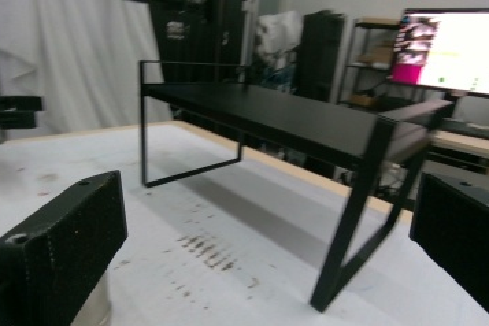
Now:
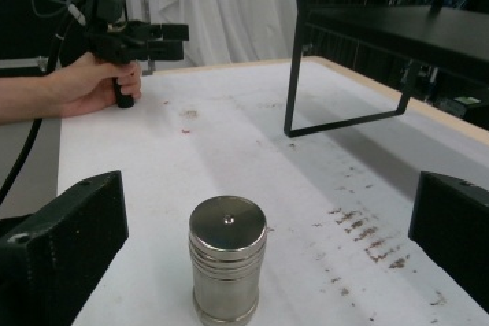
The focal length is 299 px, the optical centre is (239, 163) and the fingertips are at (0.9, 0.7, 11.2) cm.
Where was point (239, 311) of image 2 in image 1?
[91, 322]
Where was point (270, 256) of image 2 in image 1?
[125, 282]
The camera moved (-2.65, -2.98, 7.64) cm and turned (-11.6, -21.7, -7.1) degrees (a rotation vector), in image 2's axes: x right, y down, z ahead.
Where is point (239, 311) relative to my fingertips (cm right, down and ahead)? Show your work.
Match in image 1: (91, 322)
Lens distortion: small
With the camera's turn undone = (91, 322) rotated by (11.6, 21.7, 7.1) degrees = (209, 229)
Parallax in y = 229 - 311 = -82 px
Pixels from centre = 229 - 163 = 66 px
Depth = (focal length * move down - pixels from centre * move ahead) / parallax = (299 * (-2.98) - 66 * 7.64) / (-82) = (-891.02 - 504.24) / (-82) = -1395.26 / (-82) = 17.0 cm
Right of the camera = (x - centre x) * depth / focal length = (239 - 239) * 17.0 / 299 = 0.0 cm
Down from the camera = (y - centre y) * depth / focal length = (311 - 163) * 17.0 / 299 = 8.4 cm
From the fingertips = (right, down, depth) - fingertips = (0.0, 8.4, 17.0) - (0.9, 0.7, 11.2) = (-0.9, 7.7, 5.8) cm
Between the fingers? no
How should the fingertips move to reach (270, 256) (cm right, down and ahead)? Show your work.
Match in image 1: (125, 282)
Lens distortion: small
With the camera's turn undone = (125, 282) rotated by (11.6, 21.7, 7.1) degrees = (238, 204)
Parallax in y = 204 - 256 = -52 px
Pixels from centre = 204 - 163 = 41 px
Depth = (focal length * move down - pixels from centre * move ahead) / parallax = (299 * (-2.98) - 41 * 7.64) / (-52) = (-891.02 - 313.24) / (-52) = -1204.26 / (-52) = 23.2 cm
Right of the camera = (x - centre x) * depth / focal length = (270 - 239) * 23.2 / 299 = 2.4 cm
Down from the camera = (y - centre y) * depth / focal length = (256 - 163) * 23.2 / 299 = 7.2 cm
From the fingertips = (right, down, depth) - fingertips = (2.4, 7.2, 23.2) - (0.9, 0.7, 11.2) = (1.5, 6.5, 12.0) cm
Between the fingers? no
